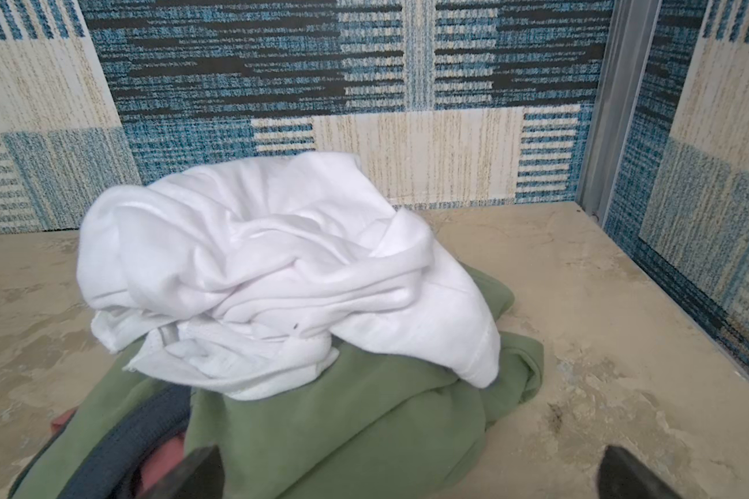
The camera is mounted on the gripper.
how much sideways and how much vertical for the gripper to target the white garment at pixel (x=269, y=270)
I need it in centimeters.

6.1 cm to the left, 0.2 cm up

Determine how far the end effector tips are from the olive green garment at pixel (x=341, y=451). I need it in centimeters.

7.2 cm

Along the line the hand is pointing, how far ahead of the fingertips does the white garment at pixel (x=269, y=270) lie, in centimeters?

9.2 cm

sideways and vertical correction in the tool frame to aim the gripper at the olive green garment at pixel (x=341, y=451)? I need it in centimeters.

2.6 cm to the left, 5.0 cm down

